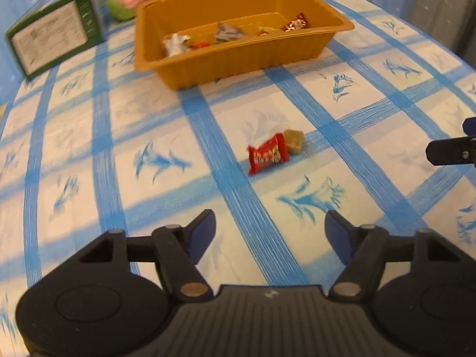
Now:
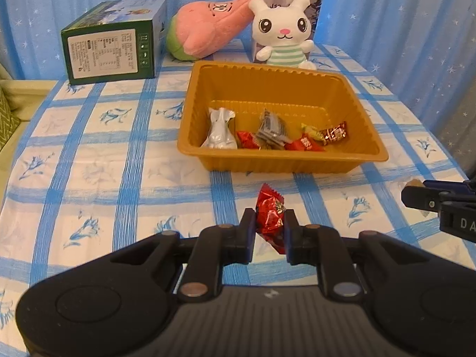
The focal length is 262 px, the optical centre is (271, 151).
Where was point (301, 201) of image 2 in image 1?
[278, 90]
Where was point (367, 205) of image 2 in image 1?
[349, 80]
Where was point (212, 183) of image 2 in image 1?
[181, 100]
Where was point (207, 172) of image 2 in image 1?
[174, 92]
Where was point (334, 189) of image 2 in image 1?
[309, 72]
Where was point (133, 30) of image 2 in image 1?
[72, 2]
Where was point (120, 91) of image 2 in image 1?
[74, 64]
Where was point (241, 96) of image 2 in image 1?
[191, 23]
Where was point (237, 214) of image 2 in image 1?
[215, 120]
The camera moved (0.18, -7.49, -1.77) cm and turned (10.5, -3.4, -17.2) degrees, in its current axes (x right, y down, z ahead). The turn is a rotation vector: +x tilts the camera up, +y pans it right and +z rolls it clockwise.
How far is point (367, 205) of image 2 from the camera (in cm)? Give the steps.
Match in image 1: (349, 80)
Lens distortion: too large to triangulate
Estimated depth ≈ 34.9 cm
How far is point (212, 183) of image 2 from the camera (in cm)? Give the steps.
Match in image 1: (181, 100)
Lens distortion: too large to triangulate
Estimated depth ≈ 33.5 cm
